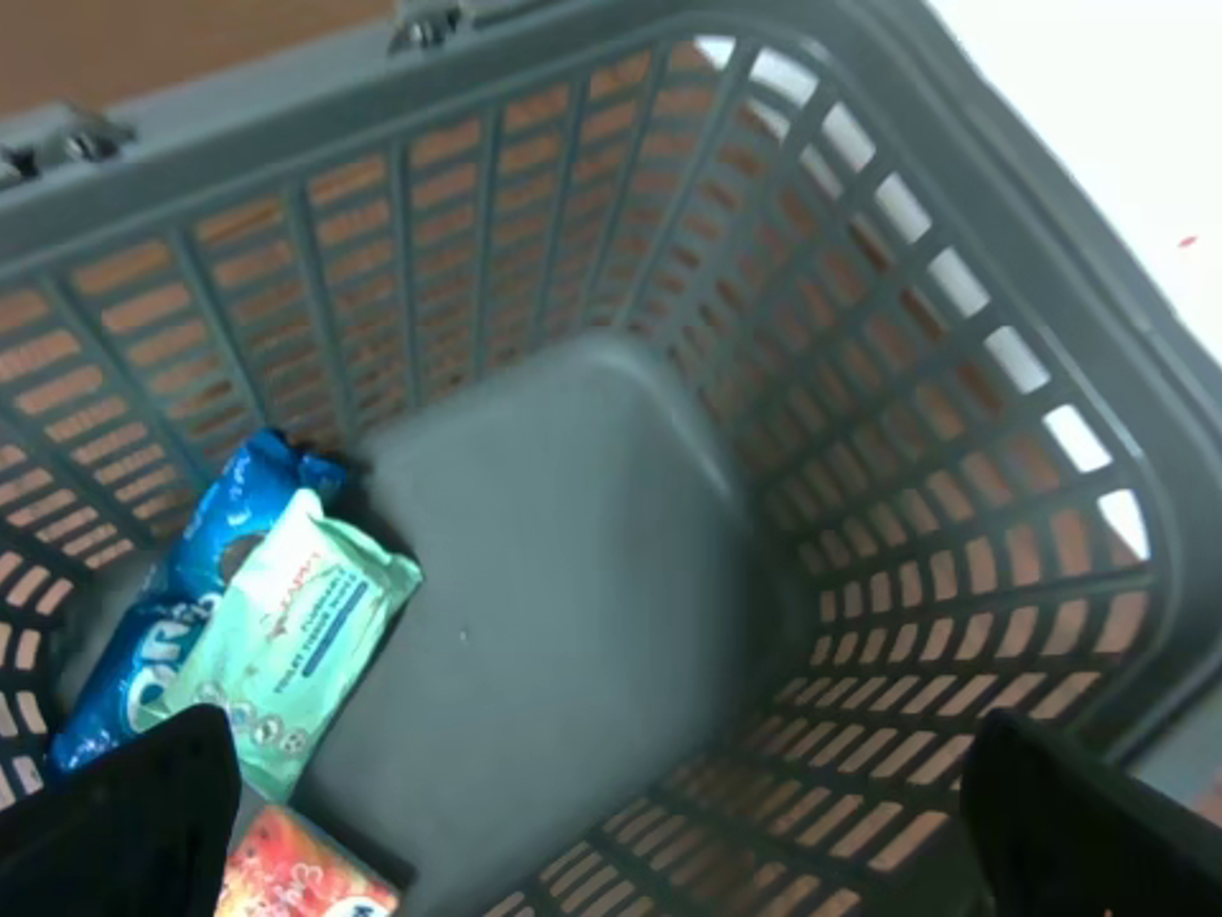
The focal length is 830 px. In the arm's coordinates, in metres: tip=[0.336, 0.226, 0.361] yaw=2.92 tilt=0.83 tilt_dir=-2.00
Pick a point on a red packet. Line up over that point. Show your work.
Red packet: at (294, 877)
Where the gripper would land: (434, 759)
Gap right in the picture ≈ -0.059 m
Gap up in the picture ≈ -0.051 m
Picture right, in the arm's axes = (cos(yaw), sin(yaw)) = (cos(2.92), sin(2.92)) = (-0.976, 0.220)
Picture up, in the arm's axes = (-sin(yaw), cos(yaw)) = (-0.220, -0.976)
Move = gap right · picture right + gap up · picture up = -0.059 · (-0.976, 0.220) + (-0.051) · (-0.220, -0.976) = (0.069, 0.037) m
Target = tip + move = (0.336, 0.226) + (0.069, 0.037) = (0.405, 0.263) m
Distance to move = √(0.069² + 0.037²) = 0.078 m
Already lined up (within 0.02 m)? 0.078 ≥ 0.02, so no
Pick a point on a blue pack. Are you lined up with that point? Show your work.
Blue pack: at (271, 467)
Where the gripper would land: (434, 759)
Gap right in the picture ≈ -0.091 m
Gap up in the picture ≈ 0.133 m
Picture right, in the arm's axes = (cos(yaw), sin(yaw)) = (cos(2.92), sin(2.92)) = (-0.976, 0.220)
Picture up, in the arm's axes = (-sin(yaw), cos(yaw)) = (-0.220, -0.976)
Move = gap right · picture right + gap up · picture up = -0.091 · (-0.976, 0.220) + 0.133 · (-0.220, -0.976) = (0.060, -0.150) m
Target = tip + move = (0.336, 0.226) + (0.060, -0.150) = (0.396, 0.076) m
Distance to move = √(0.060² + (-0.150)²) = 0.162 m
Lined up (within 0.02 m)? 0.162 ≥ 0.02, so no
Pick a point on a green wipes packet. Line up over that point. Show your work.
Green wipes packet: at (322, 587)
Where the gripper would land: (434, 759)
Gap right in the picture ≈ -0.061 m
Gap up in the picture ≈ 0.078 m
Picture right, in the arm's axes = (cos(yaw), sin(yaw)) = (cos(2.92), sin(2.92)) = (-0.976, 0.220)
Picture up, in the arm's axes = (-sin(yaw), cos(yaw)) = (-0.220, -0.976)
Move = gap right · picture right + gap up · picture up = -0.061 · (-0.976, 0.220) + 0.078 · (-0.220, -0.976) = (0.042, -0.090) m
Target = tip + move = (0.336, 0.226) + (0.042, -0.090) = (0.378, 0.136) m
Distance to move = √(0.042² + (-0.090)²) = 0.099 m
Already lined up (within 0.02 m)? 0.099 ≥ 0.02, so no
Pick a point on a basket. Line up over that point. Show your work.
Basket: at (650, 263)
Where the gripper would land: (434, 759)
Gap right in the picture ≈ 0.089 m
Gap up in the picture ≈ 0.247 m
Picture right, in the arm's axes = (cos(yaw), sin(yaw)) = (cos(2.92), sin(2.92)) = (-0.976, 0.220)
Picture up, in the arm's axes = (-sin(yaw), cos(yaw)) = (-0.220, -0.976)
Move = gap right · picture right + gap up · picture up = 0.089 · (-0.976, 0.220) + 0.247 · (-0.220, -0.976) = (-0.141, -0.221) m
Target = tip + move = (0.336, 0.226) + (-0.141, -0.221) = (0.195, 0.005) m
Distance to move = √((-0.141)² + (-0.221)²) = 0.262 m
Already lined up (within 0.02 m)? 0.262 ≥ 0.02, so no
